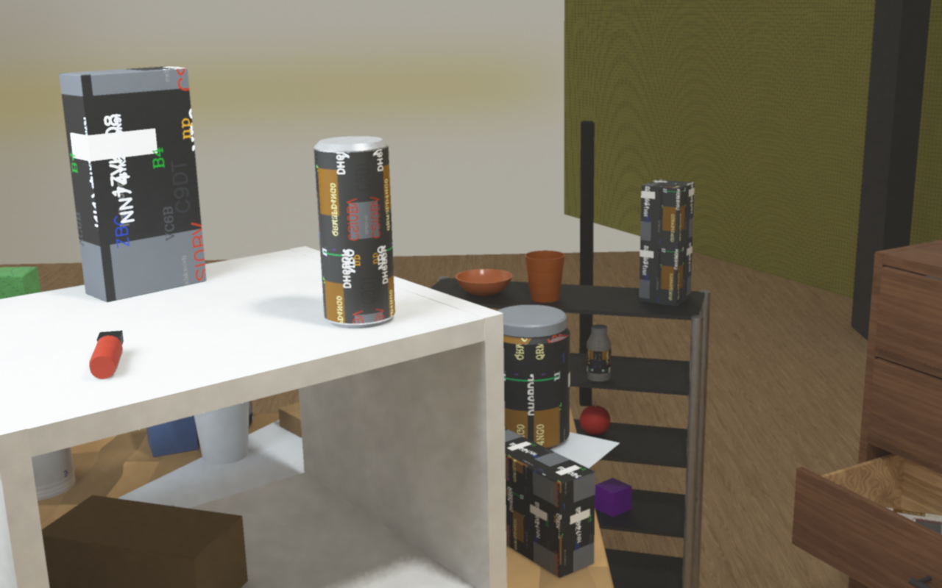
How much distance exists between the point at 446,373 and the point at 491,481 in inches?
3.61

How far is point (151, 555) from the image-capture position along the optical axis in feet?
2.71

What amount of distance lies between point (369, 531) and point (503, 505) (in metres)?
0.17

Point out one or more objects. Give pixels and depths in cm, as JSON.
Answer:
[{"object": "jar", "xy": [536, 373], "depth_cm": 115.4}, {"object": "box", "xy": [144, 547], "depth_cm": 83.4}]

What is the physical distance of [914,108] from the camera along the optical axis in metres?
3.77

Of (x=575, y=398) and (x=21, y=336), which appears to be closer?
(x=21, y=336)

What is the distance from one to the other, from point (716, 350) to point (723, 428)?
0.76 meters

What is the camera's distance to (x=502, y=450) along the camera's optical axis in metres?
0.84

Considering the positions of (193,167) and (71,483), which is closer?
(193,167)

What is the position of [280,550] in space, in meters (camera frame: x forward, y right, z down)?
(0.948, -0.166, 0.224)

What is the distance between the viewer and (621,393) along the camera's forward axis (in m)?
3.60

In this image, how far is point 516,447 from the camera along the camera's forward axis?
0.98 meters

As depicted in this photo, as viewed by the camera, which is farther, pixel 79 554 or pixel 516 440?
pixel 516 440

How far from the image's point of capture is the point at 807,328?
4.25m

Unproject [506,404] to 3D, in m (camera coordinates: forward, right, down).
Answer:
(1.173, 0.039, 0.120)

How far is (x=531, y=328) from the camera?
45.04 inches

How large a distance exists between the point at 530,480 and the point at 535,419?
23.5 centimetres

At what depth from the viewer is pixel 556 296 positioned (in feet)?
6.71
